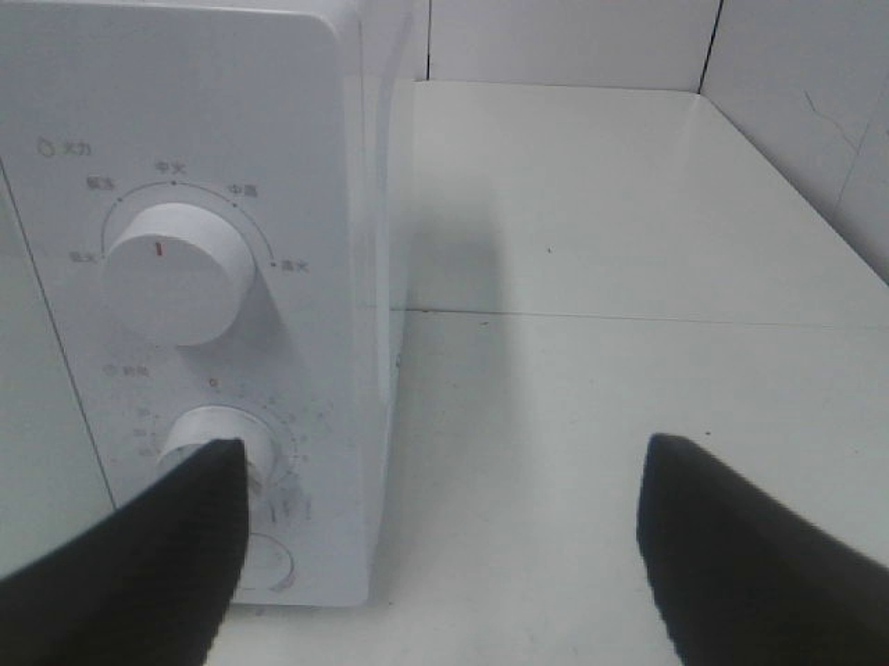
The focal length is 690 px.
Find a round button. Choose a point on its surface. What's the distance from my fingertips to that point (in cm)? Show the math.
Where the fingertips would meet: pixel (445, 486), depth: about 12.0 cm
Round button: pixel (181, 269), depth: about 18.4 cm
Forward = object depth - fingertip depth = 18.4 - 12.0 = 6.4 cm
Right of the fingertips: about -7.0 cm
Down from the fingertips: about -4.1 cm
Straight-line distance = sqrt(forward^2 + right^2 + down^2) = sqrt(6.4^2 + (-7.0)^2 + (-4.1)^2) = 10.3 cm
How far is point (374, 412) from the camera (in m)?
0.284
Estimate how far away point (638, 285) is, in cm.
55.5
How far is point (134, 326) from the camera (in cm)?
19.5
